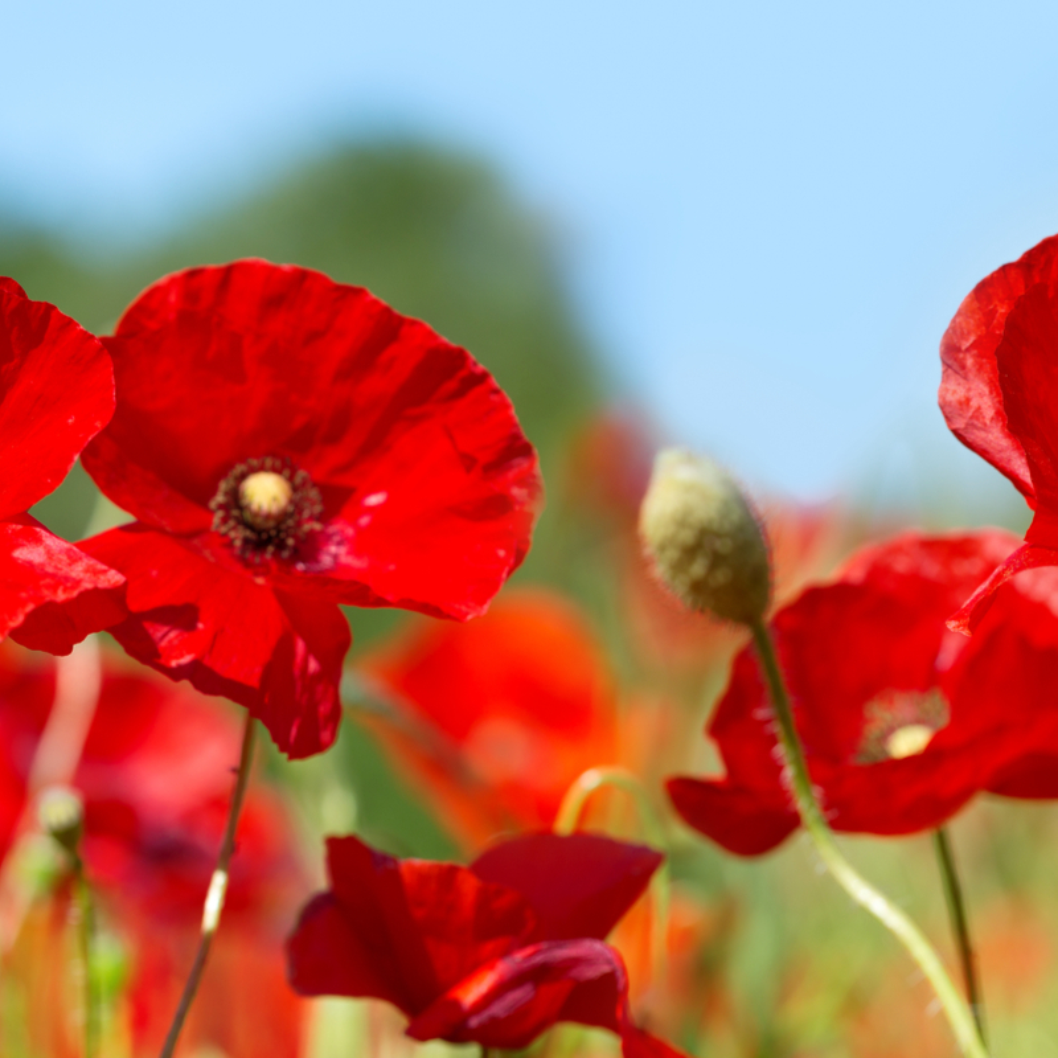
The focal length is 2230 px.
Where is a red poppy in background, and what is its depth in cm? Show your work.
Pixel: (292, 484)
Opposite edges: (135, 655), (435, 336)
Span in pixels = sqrt((435 - 135)**2 + (655 - 336)**2) = 438 px
Actual span ~ 5.5 cm
Distance from the camera = focal length * actual span / span in pixels = 2230 * 5.5 / 438 = 28.0 cm
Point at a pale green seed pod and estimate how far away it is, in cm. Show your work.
Pixel: (705, 538)
Opposite edges: (661, 452), (750, 622)
Span in pixels = sqrt((750 - 661)**2 + (622 - 452)**2) = 192 px
Actual span ~ 2.4 cm
Distance from the camera = focal length * actual span / span in pixels = 2230 * 2.4 / 192 = 27.9 cm
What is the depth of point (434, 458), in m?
0.282
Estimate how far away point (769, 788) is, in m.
0.291
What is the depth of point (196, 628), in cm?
25.9
